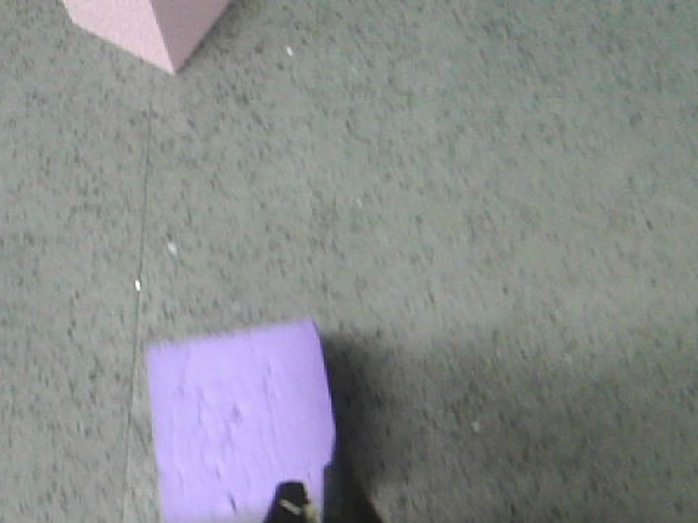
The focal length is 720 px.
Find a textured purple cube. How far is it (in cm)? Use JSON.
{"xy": [242, 401], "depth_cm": 23.5}
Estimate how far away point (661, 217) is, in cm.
31.0
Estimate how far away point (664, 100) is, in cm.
32.6
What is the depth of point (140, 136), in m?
0.34
